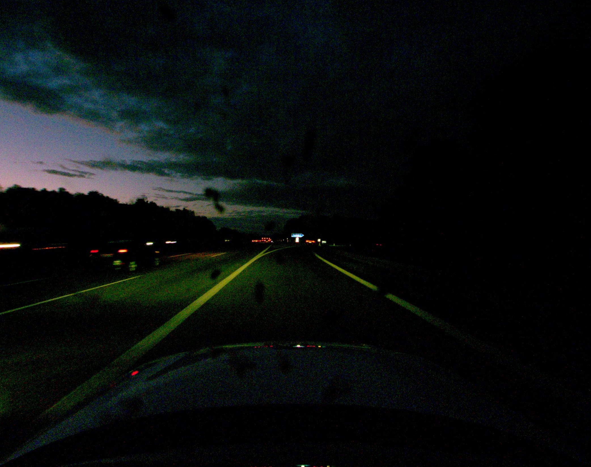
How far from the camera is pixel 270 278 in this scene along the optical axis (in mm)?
9982

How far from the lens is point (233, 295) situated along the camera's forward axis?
7121 millimetres

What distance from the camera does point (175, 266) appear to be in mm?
14747

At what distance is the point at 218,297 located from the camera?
682 cm

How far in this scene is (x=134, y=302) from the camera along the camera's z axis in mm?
6395

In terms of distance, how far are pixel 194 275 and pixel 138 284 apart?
89.6 inches

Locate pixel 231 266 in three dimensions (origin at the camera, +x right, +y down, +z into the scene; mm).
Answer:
(-3424, 1756, 14485)

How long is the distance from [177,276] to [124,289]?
269cm

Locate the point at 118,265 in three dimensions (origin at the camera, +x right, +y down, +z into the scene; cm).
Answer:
(-743, 132, 1113)

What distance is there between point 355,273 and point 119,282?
8.87 m

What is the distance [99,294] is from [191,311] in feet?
12.1

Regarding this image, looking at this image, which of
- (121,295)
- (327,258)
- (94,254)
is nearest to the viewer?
(121,295)

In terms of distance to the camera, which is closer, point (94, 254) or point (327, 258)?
point (94, 254)

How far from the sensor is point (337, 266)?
14.7 m

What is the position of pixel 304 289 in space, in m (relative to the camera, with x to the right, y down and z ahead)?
(0.23, 1.60, 7.87)

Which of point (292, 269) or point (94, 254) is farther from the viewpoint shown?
point (292, 269)

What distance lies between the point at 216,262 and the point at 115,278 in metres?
6.72

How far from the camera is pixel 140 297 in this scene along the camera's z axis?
22.8ft

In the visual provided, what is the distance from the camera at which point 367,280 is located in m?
9.76

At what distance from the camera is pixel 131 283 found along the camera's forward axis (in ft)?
29.8

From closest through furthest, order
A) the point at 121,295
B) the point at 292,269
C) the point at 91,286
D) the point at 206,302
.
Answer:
the point at 206,302 → the point at 121,295 → the point at 91,286 → the point at 292,269

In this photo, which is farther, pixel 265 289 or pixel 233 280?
pixel 233 280

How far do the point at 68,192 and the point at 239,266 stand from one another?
88.8 metres
